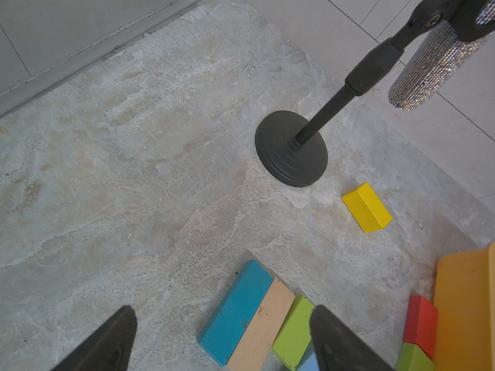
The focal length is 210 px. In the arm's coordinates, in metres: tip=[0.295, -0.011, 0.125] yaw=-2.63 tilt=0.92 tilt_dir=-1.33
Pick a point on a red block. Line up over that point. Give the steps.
Red block: at (420, 320)
Where the gripper would land: (185, 300)
Offset right in the picture ≈ 0.285 m
Offset up in the picture ≈ -0.026 m
Picture right, in the arm's axes = (cos(yaw), sin(yaw)) = (cos(-2.63), sin(-2.63)) = (-0.872, -0.490)
Picture up, in the arm's axes = (-sin(yaw), cos(yaw)) = (0.490, -0.872)
Move = offset right × picture right + offset up × picture up = 0.285 × (-0.872, -0.490) + (-0.026) × (0.490, -0.872) = (-0.261, -0.117) m
Target = tip + move = (0.295, -0.011) + (-0.261, -0.117) = (0.034, -0.128) m
Distance to move = √((-0.261)² + (-0.117)²) = 0.286 m
Lined up before moving (within 0.02 m)? 0.286 ≥ 0.02, so no
